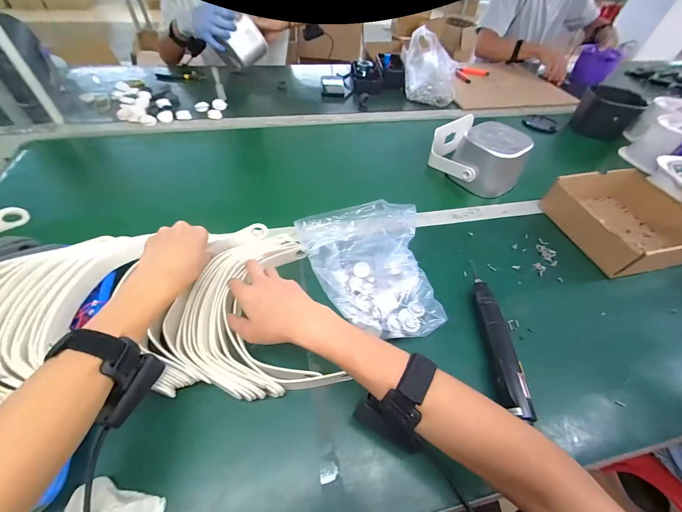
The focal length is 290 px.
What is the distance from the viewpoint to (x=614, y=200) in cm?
62.9

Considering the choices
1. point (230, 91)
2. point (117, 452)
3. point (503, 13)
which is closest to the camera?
point (117, 452)

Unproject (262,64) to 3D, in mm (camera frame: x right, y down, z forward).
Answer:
(-277, -675, 1024)

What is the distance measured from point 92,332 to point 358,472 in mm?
298

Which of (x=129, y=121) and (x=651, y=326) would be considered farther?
(x=129, y=121)

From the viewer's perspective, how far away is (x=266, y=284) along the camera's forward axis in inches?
13.65

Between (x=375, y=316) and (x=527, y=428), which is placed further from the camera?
(x=375, y=316)

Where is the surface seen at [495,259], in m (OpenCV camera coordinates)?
(0.277, 0.006, 0.521)

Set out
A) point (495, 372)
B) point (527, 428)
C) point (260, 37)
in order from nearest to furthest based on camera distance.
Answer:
1. point (527, 428)
2. point (495, 372)
3. point (260, 37)

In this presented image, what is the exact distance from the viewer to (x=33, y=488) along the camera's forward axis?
0.635 feet

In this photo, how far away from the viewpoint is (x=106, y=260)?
42.3 centimetres

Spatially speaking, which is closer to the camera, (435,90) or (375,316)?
(375,316)

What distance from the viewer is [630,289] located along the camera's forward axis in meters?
0.490

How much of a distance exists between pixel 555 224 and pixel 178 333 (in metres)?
0.698

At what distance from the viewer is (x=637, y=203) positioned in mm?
593

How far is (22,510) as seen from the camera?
18.6 cm

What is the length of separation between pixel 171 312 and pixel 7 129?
0.730 m

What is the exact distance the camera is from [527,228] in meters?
0.570

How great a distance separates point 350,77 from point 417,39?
23.9 cm

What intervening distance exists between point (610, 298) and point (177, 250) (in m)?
0.661

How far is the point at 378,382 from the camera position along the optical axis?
27.3cm

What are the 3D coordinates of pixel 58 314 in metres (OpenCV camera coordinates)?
(-0.349, 0.073, 0.359)

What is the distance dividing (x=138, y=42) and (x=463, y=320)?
2193 mm
